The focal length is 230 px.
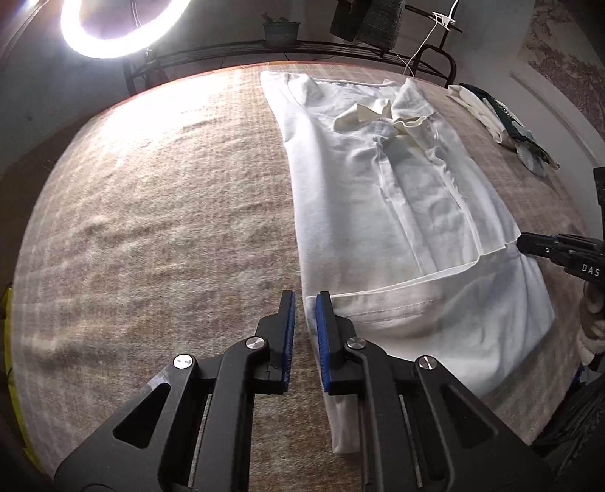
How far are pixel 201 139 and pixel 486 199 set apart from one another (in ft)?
0.964

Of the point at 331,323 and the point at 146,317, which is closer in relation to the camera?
the point at 331,323

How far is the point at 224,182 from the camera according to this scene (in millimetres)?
176

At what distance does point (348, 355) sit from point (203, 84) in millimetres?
397

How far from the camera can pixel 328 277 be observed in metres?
0.135

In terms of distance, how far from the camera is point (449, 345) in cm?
11.5

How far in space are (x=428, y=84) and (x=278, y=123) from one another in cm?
44.5

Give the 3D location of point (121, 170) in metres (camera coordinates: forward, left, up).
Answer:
(0.184, 0.195, 0.073)

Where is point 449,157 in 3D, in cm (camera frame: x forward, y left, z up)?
(20.5, -15.6, 8.7)

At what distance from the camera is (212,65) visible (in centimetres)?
71.3

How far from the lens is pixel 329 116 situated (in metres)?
0.227

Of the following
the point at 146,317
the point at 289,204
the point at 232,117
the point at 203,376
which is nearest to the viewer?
the point at 203,376

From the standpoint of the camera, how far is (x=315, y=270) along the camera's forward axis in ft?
0.447

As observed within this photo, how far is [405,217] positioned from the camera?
157 mm

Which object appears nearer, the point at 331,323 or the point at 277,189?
the point at 331,323

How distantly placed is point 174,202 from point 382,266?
0.528 feet

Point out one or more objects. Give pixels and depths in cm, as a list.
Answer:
- white shirt (397,197): 16.7 cm
- black metal rack (321,49): 75.9 cm

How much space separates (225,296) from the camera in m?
0.131
